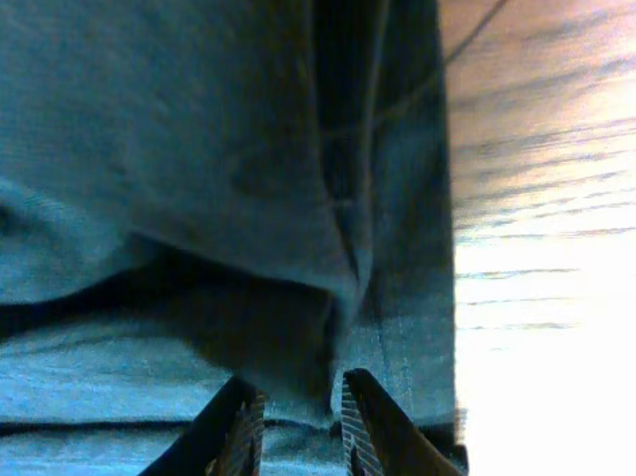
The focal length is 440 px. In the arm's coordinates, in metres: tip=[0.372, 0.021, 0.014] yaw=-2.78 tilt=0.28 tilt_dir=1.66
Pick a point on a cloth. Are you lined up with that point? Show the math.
Cloth: pixel (108, 147)
Going straight down, the gripper lands at: (303, 361)
Offset right in the picture: about -0.035 m
Offset up in the picture: about 0.049 m
Picture right, in the arm's axes = (cos(yaw), sin(yaw)) = (cos(-2.78), sin(-2.78)) = (-0.935, -0.354)
Picture up, in the arm's axes = (-sin(yaw), cos(yaw)) = (0.354, -0.935)
Move = offset right * picture right + offset up * picture up = -0.035 * (-0.935, -0.354) + 0.049 * (0.354, -0.935) = (0.050, -0.033) m
Goal = tip + move = (0.372, 0.021) + (0.050, -0.033) = (0.422, -0.012) m
Distance to move = sqrt(0.050^2 + (-0.033)^2) = 0.060 m
Lined up (within 0.02 m)? 0.060 >= 0.02, so no
